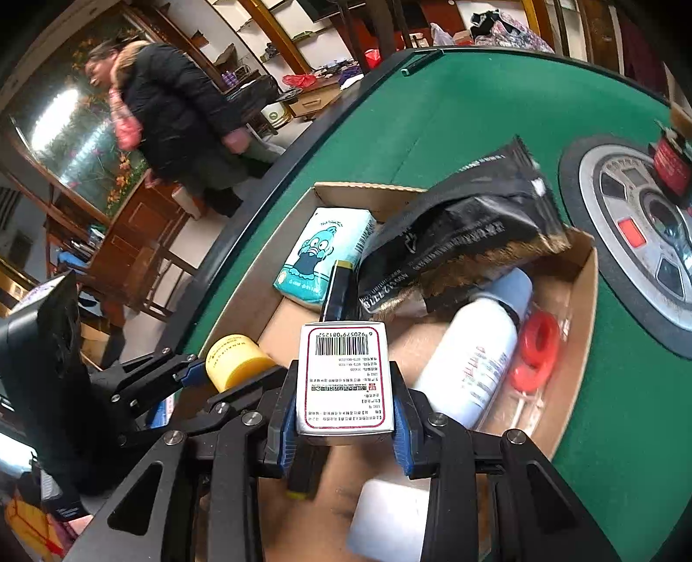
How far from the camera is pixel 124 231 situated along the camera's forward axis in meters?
1.91

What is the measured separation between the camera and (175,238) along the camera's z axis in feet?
7.89

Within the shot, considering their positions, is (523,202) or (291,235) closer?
(523,202)

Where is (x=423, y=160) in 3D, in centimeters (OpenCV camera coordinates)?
(6.9, -10.9, 21.6)

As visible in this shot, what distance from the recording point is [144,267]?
129.3 centimetres

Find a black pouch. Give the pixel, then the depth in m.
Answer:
[458,241], 0.096 m

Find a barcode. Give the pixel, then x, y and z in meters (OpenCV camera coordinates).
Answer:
[342,346], at (-0.001, 0.024, 0.097)

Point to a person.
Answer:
(172,107)

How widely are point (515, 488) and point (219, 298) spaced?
0.27 metres

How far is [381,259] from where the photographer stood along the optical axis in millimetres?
130

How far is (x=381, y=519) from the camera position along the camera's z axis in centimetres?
7.9

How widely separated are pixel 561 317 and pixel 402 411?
0.331 feet

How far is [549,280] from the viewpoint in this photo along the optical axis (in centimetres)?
11.8

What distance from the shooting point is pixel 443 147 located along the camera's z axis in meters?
0.21

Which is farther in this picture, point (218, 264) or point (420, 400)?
point (218, 264)

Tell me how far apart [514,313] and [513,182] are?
0.180 feet

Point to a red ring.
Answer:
(537, 346)

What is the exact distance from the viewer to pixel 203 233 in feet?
6.84

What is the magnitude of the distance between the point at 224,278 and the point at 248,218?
72 mm

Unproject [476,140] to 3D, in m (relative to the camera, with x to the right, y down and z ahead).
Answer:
(0.121, -0.133, 0.203)

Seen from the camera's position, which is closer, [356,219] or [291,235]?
[356,219]

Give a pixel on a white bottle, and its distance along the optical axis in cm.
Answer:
[471, 358], 9.3 cm
